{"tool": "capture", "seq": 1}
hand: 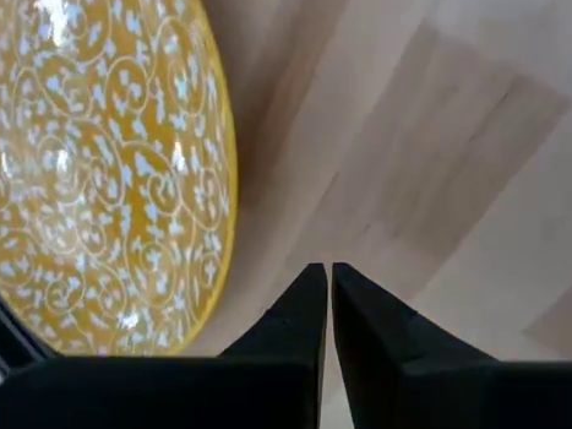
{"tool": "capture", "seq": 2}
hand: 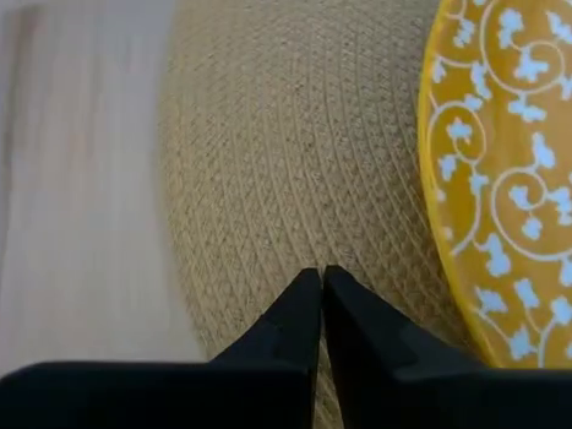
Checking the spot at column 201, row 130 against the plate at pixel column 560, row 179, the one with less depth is the plate at pixel column 560, row 179.
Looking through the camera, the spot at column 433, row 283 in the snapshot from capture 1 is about 123 millimeters away.
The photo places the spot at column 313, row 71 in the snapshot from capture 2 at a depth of 129 millimeters.
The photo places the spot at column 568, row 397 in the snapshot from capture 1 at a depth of 35 millimeters.
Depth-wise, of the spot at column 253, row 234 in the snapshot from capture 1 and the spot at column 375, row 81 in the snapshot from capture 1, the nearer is the spot at column 375, row 81 in the snapshot from capture 1.
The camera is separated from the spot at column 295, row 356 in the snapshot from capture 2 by 60 millimeters.
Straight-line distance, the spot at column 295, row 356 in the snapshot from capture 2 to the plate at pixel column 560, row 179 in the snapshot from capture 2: 90 millimeters.
